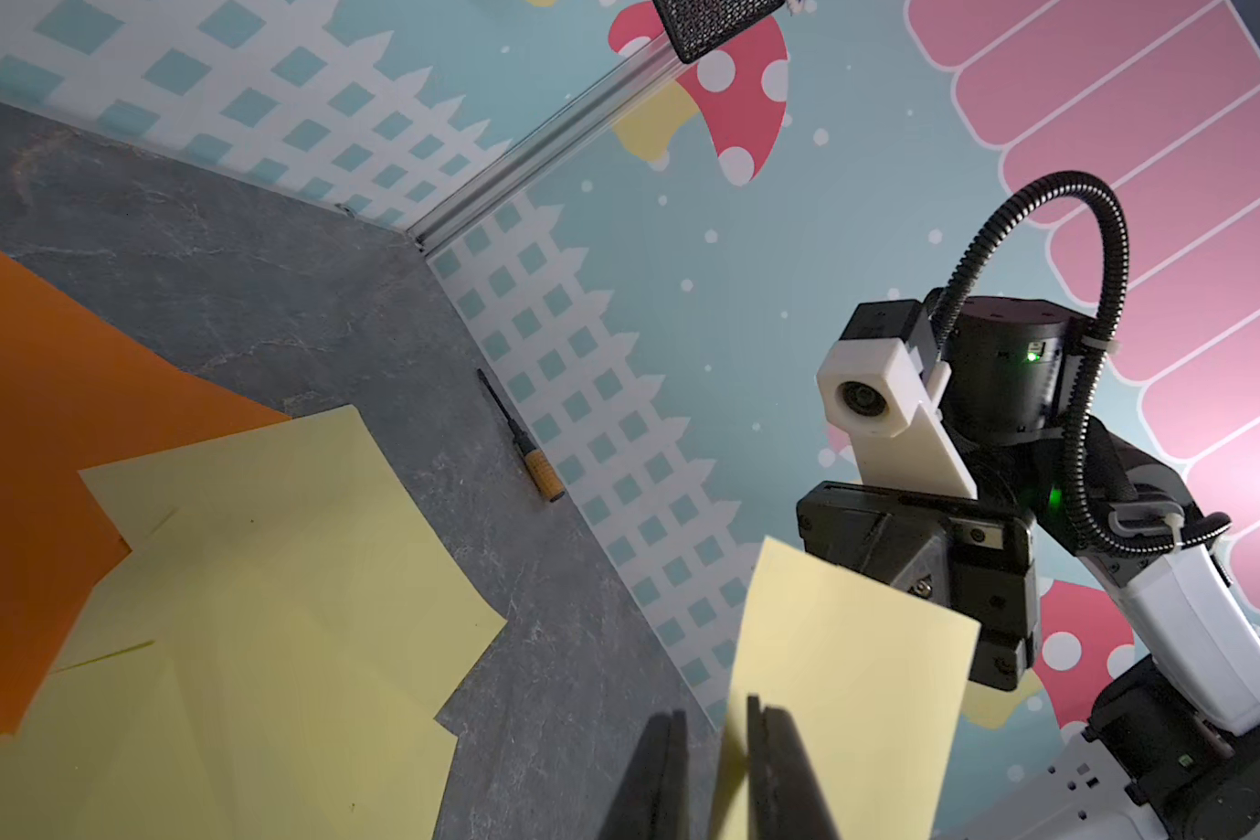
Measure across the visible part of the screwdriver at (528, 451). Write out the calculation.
Actual size ≈ 16.4 cm
Edge pixels: (477, 368), (558, 499)
Size in the image = √((558 − 477)² + (499 − 368)²) = 154 px
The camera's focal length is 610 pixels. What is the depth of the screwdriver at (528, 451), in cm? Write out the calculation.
Distance = focal length × actual size / size in the image = 610 × 16.4 / 154 = 65.0 cm
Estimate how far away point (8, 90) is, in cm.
36.3
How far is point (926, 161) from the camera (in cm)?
73.9
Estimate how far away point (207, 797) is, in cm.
24.3
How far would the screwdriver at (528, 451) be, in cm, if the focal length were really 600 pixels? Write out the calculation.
Distance = focal length × actual size / size in the image = 600 × 16.4 / 154 = 63.9 cm
